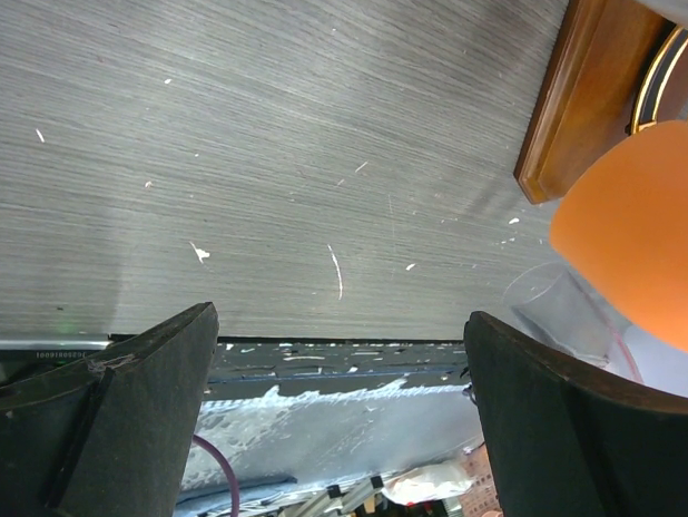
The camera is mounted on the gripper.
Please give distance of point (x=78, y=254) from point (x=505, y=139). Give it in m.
0.307 m
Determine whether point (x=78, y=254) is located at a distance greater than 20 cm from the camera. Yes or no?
Yes
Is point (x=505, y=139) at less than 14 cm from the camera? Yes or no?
No
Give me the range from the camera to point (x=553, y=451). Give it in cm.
8.6 cm
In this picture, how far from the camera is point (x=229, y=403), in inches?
19.1 in
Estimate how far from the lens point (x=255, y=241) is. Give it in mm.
319 mm
